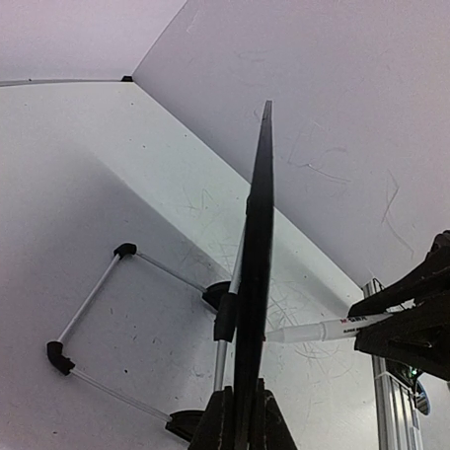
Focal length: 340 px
jaw tips to the white marker forward along the approach axis:
60 mm
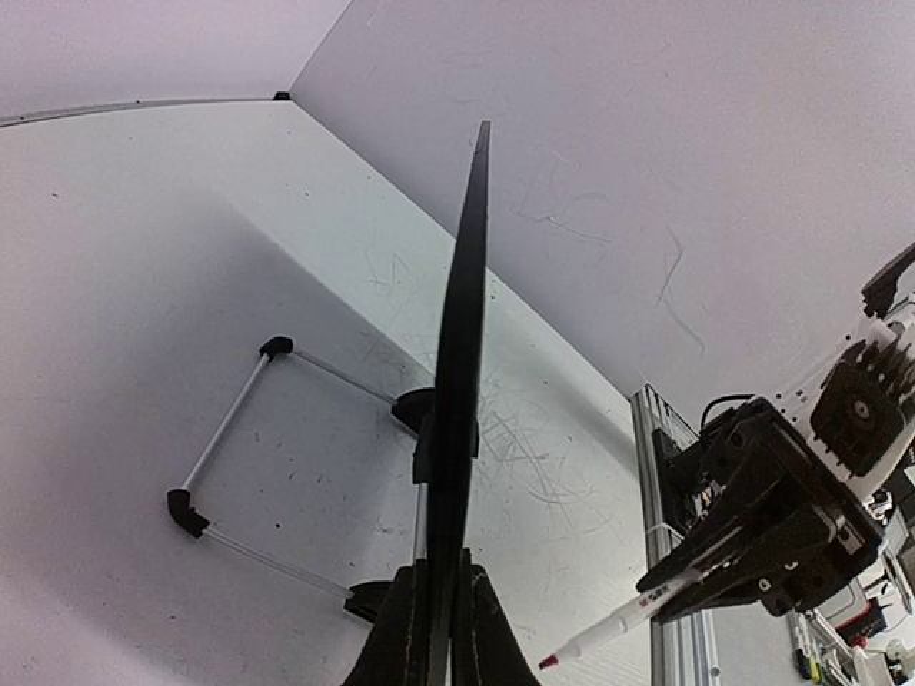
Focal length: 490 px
jaw tips to the marker near (644, 606) forward along the approach axis:
32 mm
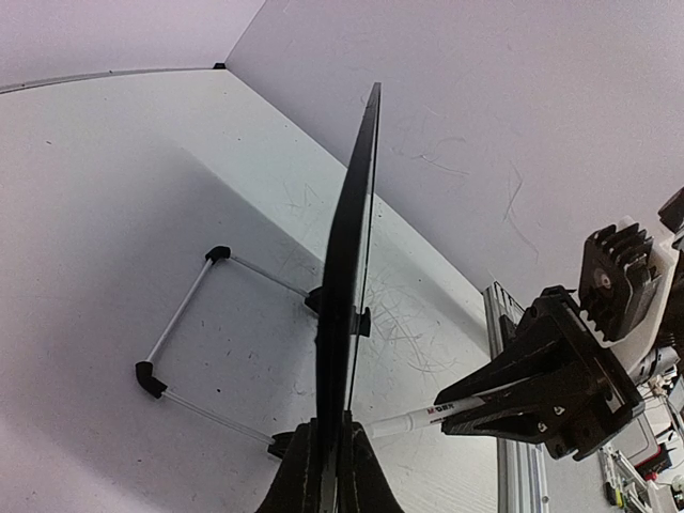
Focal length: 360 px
jaw tips to the white marker forward along the approach axis:
53 mm
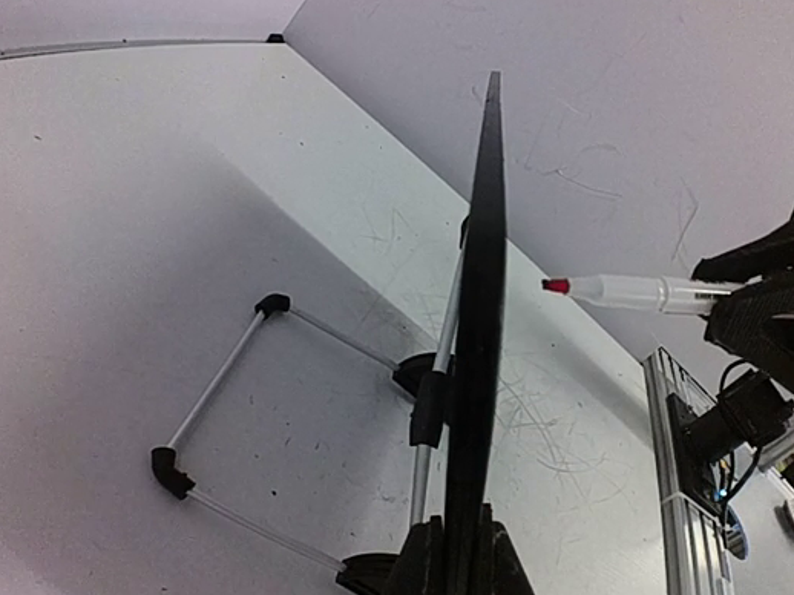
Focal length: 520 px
jaw tips to the marker near (626, 292) forward along the approach axis:
56 mm
